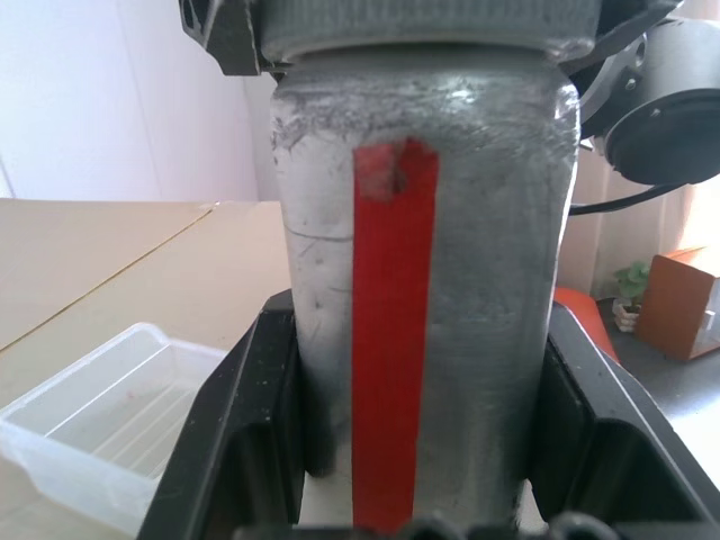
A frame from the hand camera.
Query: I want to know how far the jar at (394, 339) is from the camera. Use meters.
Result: 0.059 meters.
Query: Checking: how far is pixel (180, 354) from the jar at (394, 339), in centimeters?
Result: 24.5 centimeters.
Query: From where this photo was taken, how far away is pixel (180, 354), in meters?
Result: 0.271 meters.
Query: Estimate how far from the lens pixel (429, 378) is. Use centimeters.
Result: 6.1 centimeters.
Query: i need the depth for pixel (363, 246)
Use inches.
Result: 2.3 inches.
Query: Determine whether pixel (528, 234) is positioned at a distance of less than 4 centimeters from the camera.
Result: No.
